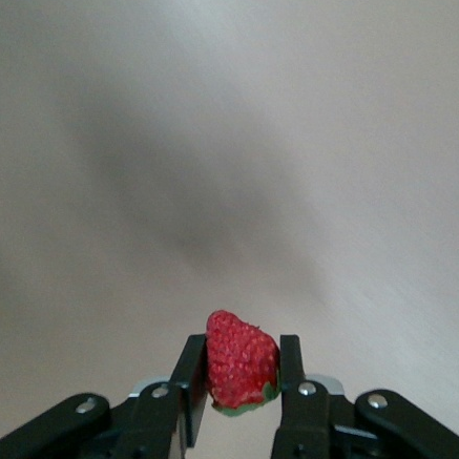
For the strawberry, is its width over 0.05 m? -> No.
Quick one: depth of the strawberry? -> Around 0.134 m.
